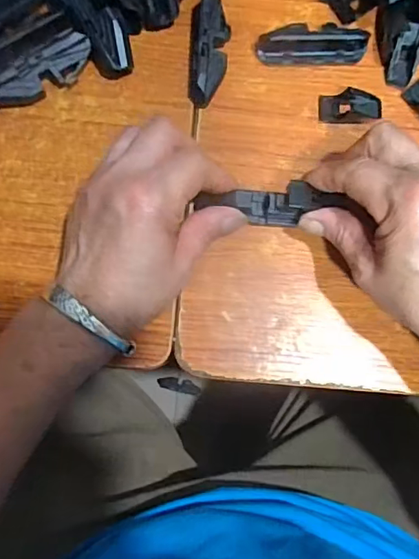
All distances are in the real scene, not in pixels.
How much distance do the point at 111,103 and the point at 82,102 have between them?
1.9 centimetres

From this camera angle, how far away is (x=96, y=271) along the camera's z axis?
10.93 inches

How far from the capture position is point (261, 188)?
0.346 meters

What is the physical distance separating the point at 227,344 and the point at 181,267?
0.065m

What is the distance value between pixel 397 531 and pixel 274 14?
0.405m

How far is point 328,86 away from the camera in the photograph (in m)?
0.359

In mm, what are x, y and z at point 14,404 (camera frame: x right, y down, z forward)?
(-100, 65, 269)

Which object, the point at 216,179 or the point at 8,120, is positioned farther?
the point at 8,120

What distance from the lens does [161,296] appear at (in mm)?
289

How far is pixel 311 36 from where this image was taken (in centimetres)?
35.2

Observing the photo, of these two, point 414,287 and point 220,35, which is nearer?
point 414,287

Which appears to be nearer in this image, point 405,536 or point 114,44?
point 114,44

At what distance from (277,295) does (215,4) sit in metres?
0.193

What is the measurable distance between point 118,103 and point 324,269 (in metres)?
0.177

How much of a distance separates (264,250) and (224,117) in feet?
0.310

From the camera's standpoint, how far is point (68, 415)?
0.446 m

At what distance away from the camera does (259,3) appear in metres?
0.371

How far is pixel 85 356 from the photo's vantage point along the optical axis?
281mm

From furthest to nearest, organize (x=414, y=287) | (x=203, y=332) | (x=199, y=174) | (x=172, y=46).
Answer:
(x=172, y=46)
(x=203, y=332)
(x=199, y=174)
(x=414, y=287)

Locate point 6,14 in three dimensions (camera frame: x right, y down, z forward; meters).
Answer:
(-0.128, -0.167, 0.354)

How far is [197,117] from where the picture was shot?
35.7cm

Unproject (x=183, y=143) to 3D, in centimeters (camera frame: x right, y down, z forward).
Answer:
(-1.4, -7.7, 30.4)

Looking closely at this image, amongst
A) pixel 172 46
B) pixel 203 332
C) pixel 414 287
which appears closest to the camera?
pixel 414 287
